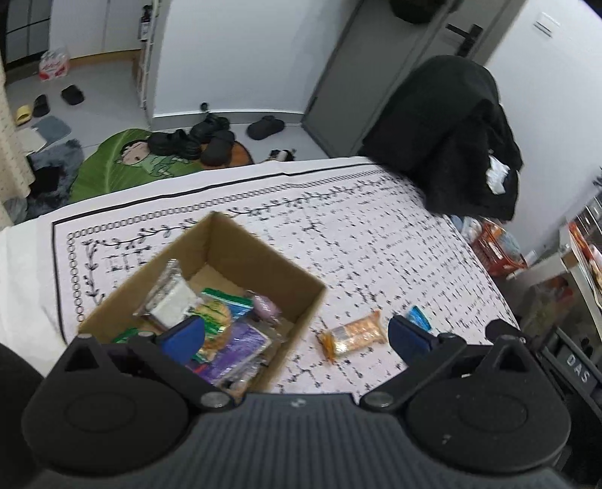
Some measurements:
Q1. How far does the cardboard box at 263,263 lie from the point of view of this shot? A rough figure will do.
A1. 0.30 metres

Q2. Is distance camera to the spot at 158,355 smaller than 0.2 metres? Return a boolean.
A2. true

